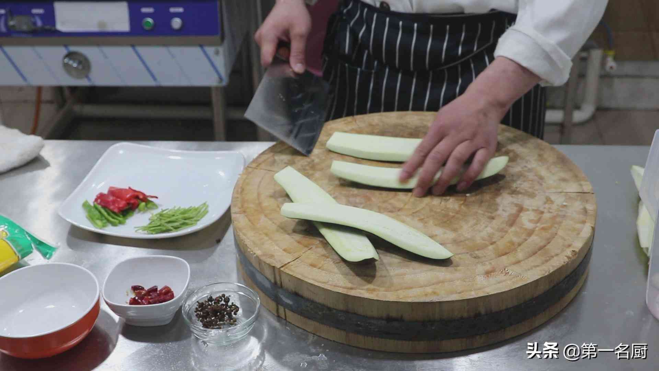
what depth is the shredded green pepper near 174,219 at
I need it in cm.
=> Around 120.0 centimeters.
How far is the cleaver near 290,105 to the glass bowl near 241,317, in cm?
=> Around 36.1 centimeters.
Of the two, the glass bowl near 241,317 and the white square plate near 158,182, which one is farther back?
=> The white square plate.
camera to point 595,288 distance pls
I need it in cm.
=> Around 111.5 centimeters.
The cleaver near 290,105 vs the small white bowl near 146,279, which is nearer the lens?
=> The small white bowl.
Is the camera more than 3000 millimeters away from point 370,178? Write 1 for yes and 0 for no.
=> 0
